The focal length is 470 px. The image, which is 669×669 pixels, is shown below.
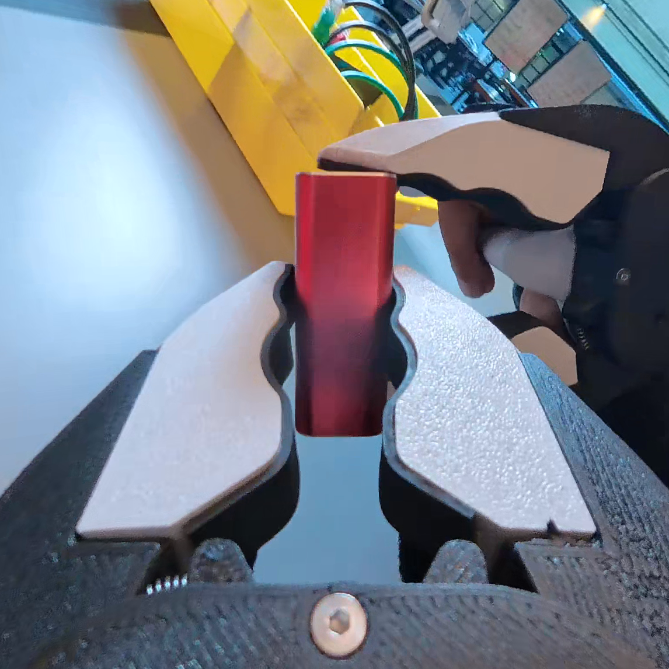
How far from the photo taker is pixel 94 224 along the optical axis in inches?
8.89

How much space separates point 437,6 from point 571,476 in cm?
115.3

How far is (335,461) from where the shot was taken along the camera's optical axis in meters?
0.24

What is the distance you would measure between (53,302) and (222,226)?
4.88 inches

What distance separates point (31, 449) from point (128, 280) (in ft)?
0.29

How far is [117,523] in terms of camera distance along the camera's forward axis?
0.215 ft

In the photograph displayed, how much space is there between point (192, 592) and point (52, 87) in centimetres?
30.2

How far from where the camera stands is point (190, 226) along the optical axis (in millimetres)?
272

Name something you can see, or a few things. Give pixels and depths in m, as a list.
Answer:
- yellow bin (242, 34): 0.337 m
- switch (342, 349): 0.113 m

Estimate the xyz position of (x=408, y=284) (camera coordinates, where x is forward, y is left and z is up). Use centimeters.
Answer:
(11.6, -1.8, 1.3)

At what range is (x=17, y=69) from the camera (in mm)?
249

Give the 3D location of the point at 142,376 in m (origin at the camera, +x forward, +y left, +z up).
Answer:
(0.089, 0.036, -0.007)

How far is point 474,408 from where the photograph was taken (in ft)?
0.27

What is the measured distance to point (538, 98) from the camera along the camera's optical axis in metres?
2.29

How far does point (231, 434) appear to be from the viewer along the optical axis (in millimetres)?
78
